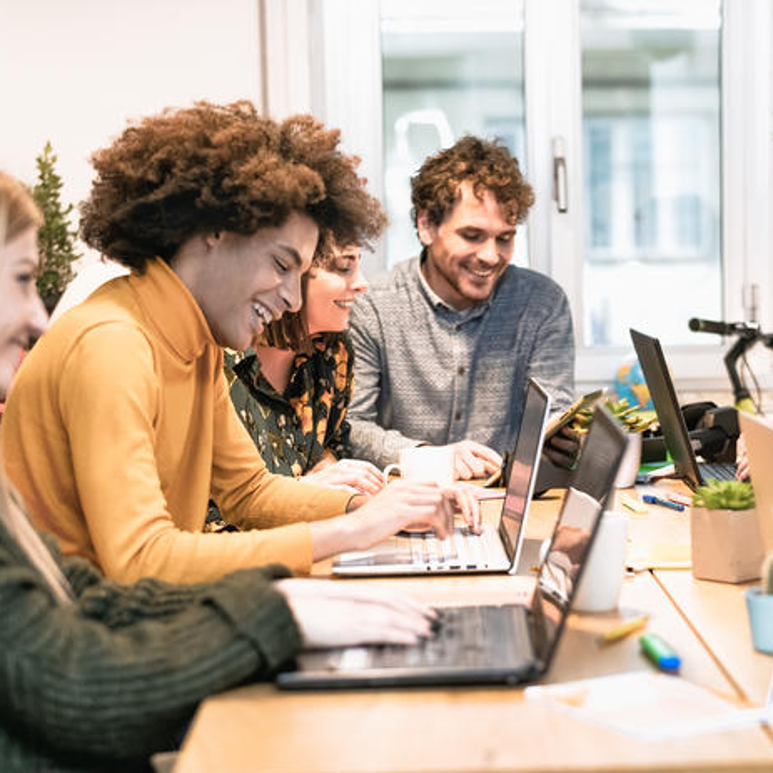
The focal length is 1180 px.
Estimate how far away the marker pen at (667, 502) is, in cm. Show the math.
Edge pixels: (641, 497), (686, 508)
Real size across the line of sight ≈ 9.4 cm
Apparent size = √((686 - 641)² + (508 - 497)²) = 46 px
Distance from the camera = focal length × real size / apparent size = 1180 × 9.4 / 46 = 241.1 cm
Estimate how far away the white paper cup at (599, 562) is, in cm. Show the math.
Edge pixels: (621, 511), (590, 614)
Real size across the line of sight ≈ 13.8 cm
Apparent size = √((621 - 590)² + (614 - 511)²) = 108 px
Distance from the camera = focal length × real size / apparent size = 1180 × 13.8 / 108 = 150.8 cm
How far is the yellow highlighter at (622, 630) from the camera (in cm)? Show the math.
Edge pixels: (601, 639), (649, 618)
Real size across the line of sight ≈ 6.3 cm
Apparent size = √((649 - 601)² + (639 - 618)²) = 52 px
Distance from the camera = focal length × real size / apparent size = 1180 × 6.3 / 52 = 143.0 cm
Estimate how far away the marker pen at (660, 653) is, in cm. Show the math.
Edge pixels: (640, 635), (678, 672)
Real size across the line of sight ≈ 5.8 cm
Apparent size = √((678 - 640)² + (672 - 635)²) = 53 px
Distance from the camera = focal length × real size / apparent size = 1180 × 5.8 / 53 = 129.1 cm
